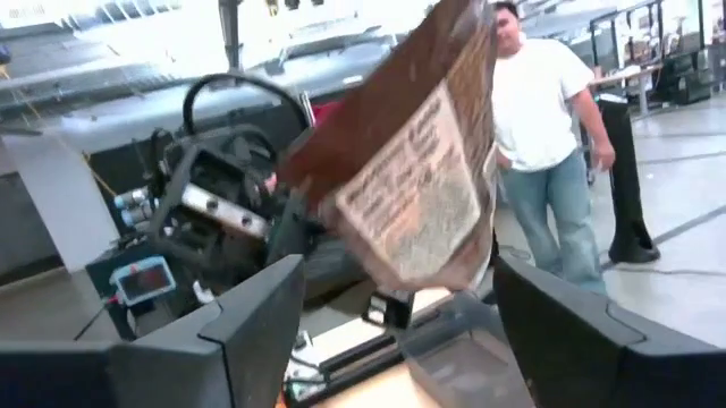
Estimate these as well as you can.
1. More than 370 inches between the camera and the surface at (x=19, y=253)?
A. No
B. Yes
A
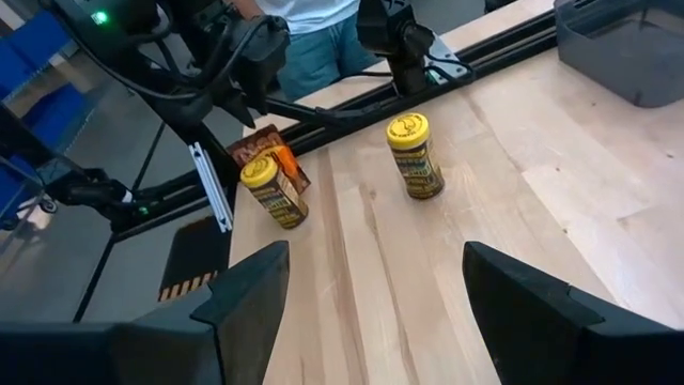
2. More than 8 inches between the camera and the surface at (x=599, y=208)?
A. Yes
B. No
A
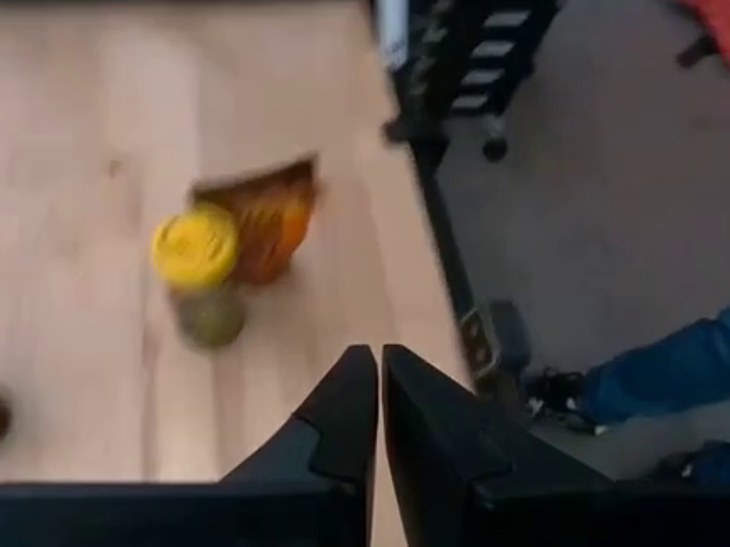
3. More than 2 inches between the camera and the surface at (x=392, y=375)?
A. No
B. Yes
B
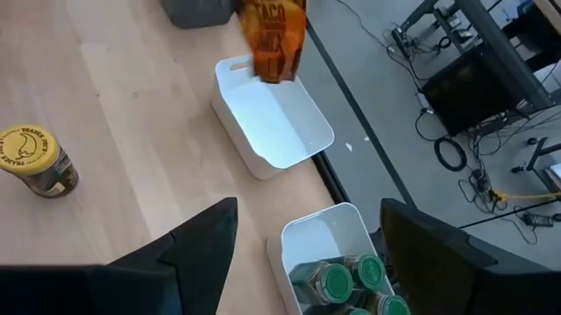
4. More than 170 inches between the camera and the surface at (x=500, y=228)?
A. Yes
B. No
B
